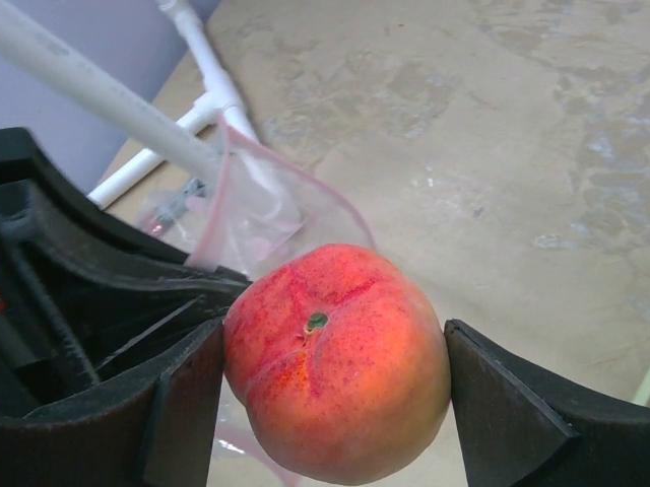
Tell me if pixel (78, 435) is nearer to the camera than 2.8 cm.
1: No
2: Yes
1: No
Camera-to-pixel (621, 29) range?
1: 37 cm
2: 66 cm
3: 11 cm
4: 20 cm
1: 37 cm
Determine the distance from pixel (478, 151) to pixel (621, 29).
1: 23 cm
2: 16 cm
2: 16 cm
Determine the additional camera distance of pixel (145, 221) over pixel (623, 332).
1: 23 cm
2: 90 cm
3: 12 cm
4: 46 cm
1: 23 cm
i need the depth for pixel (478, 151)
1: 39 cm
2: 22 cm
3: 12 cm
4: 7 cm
1: 39 cm
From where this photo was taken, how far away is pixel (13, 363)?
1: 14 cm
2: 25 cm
1: 14 cm
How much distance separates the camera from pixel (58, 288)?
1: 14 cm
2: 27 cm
1: 14 cm
